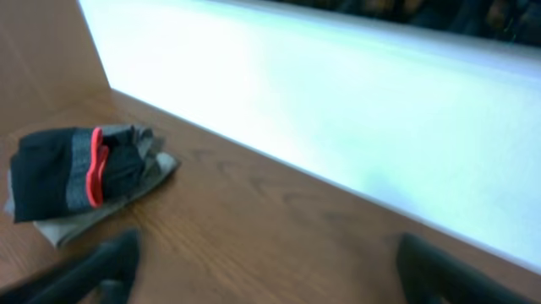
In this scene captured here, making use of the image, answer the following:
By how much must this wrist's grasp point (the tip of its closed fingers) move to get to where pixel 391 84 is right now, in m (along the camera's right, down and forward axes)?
(0.224, -0.154, 0.399)

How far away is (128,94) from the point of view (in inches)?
38.92

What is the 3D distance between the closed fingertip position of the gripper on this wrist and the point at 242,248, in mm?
497

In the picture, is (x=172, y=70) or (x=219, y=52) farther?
(x=172, y=70)

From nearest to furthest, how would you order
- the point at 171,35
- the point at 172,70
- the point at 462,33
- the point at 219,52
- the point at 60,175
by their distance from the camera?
the point at 462,33 < the point at 60,175 < the point at 219,52 < the point at 171,35 < the point at 172,70

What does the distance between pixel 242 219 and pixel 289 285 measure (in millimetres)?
174

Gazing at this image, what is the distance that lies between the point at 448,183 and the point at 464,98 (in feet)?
0.593

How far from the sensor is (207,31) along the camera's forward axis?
0.646m

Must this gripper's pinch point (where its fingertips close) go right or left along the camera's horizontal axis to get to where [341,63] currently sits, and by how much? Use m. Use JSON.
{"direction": "right", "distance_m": 0.141}

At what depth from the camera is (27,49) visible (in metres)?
0.768

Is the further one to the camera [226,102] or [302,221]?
[226,102]

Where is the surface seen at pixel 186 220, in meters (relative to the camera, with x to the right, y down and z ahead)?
(-0.181, 0.156, 0.606)

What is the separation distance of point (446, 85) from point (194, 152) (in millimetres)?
610

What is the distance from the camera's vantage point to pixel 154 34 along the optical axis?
0.747 meters

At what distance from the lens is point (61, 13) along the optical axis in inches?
31.70

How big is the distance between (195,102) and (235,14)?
1.017ft

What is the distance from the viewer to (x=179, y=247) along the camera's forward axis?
0.559 m

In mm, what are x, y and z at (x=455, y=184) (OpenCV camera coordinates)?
(366, 66, 532)

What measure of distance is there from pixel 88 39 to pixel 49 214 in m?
0.648

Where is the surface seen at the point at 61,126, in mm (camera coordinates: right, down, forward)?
(-645, -76, 848)

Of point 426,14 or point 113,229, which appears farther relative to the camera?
point 113,229

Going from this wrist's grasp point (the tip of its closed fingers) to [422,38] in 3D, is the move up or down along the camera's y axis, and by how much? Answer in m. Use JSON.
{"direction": "up", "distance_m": 0.214}

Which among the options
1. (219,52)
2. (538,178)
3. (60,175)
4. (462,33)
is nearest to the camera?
(462,33)

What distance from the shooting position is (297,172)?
72.7cm

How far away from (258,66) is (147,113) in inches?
18.95

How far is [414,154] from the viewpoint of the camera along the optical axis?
0.542 meters

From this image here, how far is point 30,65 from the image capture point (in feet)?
2.585
